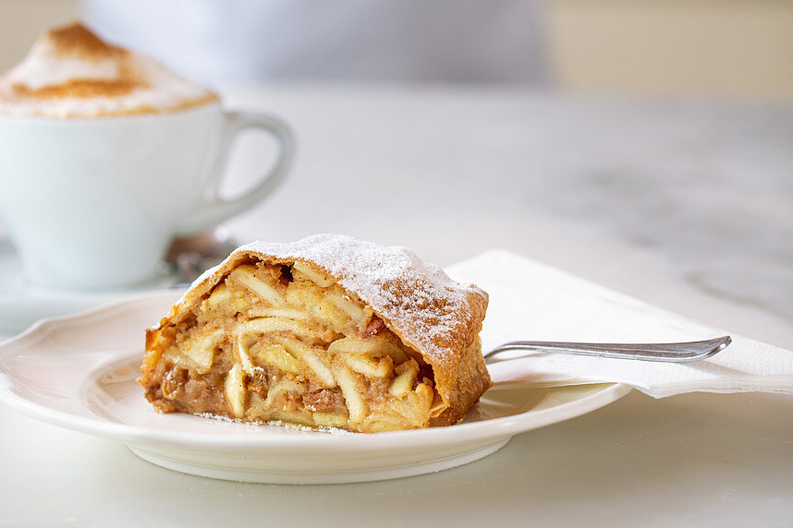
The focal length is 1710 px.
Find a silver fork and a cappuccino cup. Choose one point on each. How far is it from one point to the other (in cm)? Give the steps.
Silver fork: pixel (627, 349), depth ≈ 54.9 cm
Cappuccino cup: pixel (102, 168), depth ≈ 68.9 cm
Difference in the image plane ≈ 19.5 cm
Depth difference = 68.9 - 54.9 = 14.0 cm
Total distance = √(difference in the image plane² + depth difference²) = √(19.5² + 14.0²) = 24.0 cm
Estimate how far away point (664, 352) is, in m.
0.546
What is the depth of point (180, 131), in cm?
70.3
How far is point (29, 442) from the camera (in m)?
0.549
